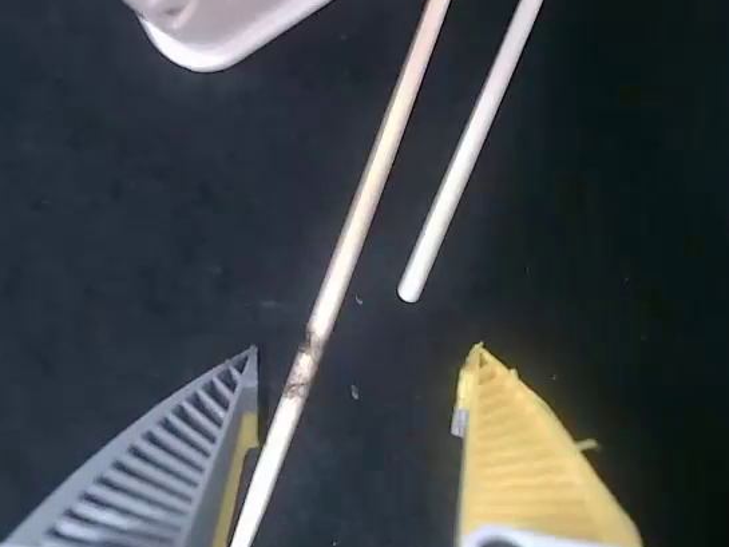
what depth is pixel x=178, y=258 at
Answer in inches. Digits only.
7.2
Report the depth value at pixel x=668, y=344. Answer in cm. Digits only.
17.0
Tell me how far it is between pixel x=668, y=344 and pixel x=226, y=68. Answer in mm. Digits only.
148
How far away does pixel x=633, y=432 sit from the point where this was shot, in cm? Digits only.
17.1
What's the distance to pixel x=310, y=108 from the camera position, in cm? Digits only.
18.1
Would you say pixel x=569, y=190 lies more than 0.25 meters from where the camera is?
Nope.
